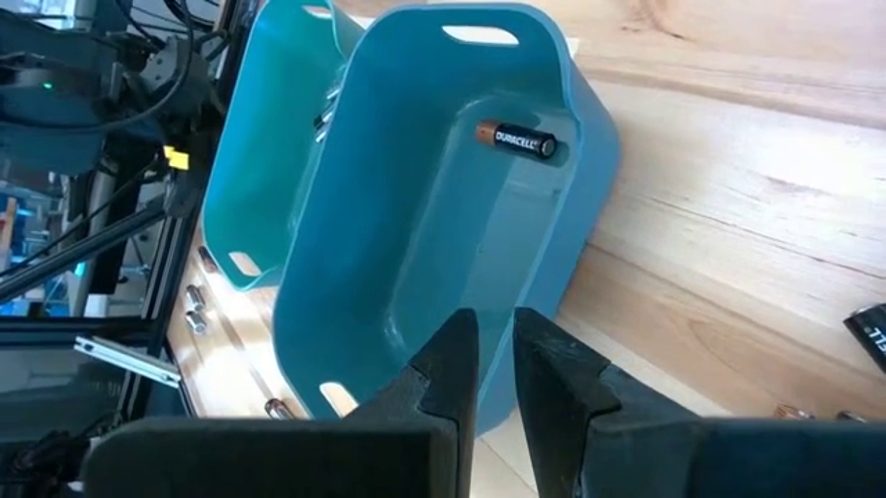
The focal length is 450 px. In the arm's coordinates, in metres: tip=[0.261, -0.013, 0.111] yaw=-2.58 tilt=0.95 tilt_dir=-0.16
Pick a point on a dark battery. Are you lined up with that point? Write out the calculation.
Dark battery: at (865, 323)
Where the gripper would land if lowered straight down: (674, 338)
Offset right in the picture: about 0.060 m
Offset up in the picture: about 0.004 m
Picture right, in the arm's axes = (cos(yaw), sin(yaw)) = (cos(-2.58), sin(-2.58)) = (-0.846, -0.533)
Picture up, in the arm's axes = (-sin(yaw), cos(yaw)) = (0.533, -0.846)
Move = offset right * picture right + offset up * picture up = 0.060 * (-0.846, -0.533) + 0.004 * (0.533, -0.846) = (-0.049, -0.035) m
Goal = tip + move = (0.261, -0.013) + (-0.049, -0.035) = (0.212, -0.048) m
Length of the move = sqrt((-0.049)^2 + (-0.035)^2) = 0.060 m
Lined up (within 0.02 m)? 0.060 >= 0.02, so no
